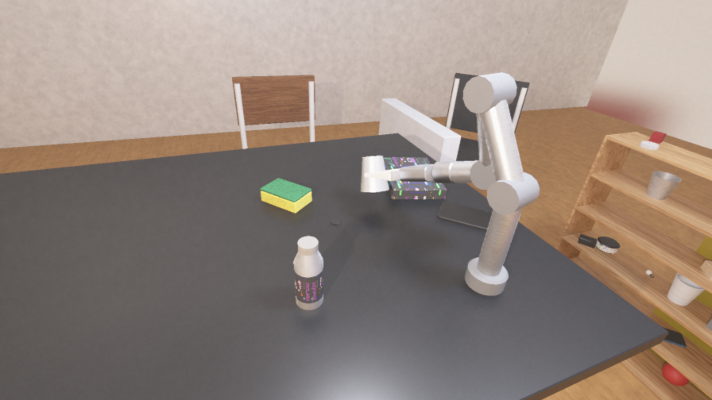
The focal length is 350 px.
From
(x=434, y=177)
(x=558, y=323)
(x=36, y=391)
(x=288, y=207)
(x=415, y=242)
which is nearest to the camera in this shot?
(x=36, y=391)

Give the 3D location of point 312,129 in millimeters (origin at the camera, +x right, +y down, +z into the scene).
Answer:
(-248, -402, 1992)

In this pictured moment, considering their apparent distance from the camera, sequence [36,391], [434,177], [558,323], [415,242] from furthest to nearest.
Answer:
[415,242] > [434,177] > [558,323] > [36,391]

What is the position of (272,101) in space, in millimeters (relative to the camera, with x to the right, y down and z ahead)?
(-445, -525, 1847)

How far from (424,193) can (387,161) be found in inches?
7.00

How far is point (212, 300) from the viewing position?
22.25 inches

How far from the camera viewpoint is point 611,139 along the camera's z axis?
4.367 feet

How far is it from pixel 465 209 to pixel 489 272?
0.842 feet

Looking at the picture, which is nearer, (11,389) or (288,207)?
(11,389)

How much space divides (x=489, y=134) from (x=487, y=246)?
18.5 centimetres

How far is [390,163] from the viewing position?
0.980 metres

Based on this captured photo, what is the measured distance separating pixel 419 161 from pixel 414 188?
16.7 cm

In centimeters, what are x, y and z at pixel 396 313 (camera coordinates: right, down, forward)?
(6.6, 18.2, 56.1)

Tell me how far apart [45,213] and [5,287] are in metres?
0.234

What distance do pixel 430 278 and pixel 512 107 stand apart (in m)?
1.760

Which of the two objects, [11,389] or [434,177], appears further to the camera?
[434,177]

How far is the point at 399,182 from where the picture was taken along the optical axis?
0.885 meters

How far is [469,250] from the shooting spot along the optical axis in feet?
2.321

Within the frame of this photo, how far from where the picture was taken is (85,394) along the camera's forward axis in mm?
430

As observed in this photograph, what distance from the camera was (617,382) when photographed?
1.347m

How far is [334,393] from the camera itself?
0.445 m

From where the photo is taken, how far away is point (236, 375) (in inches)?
18.06
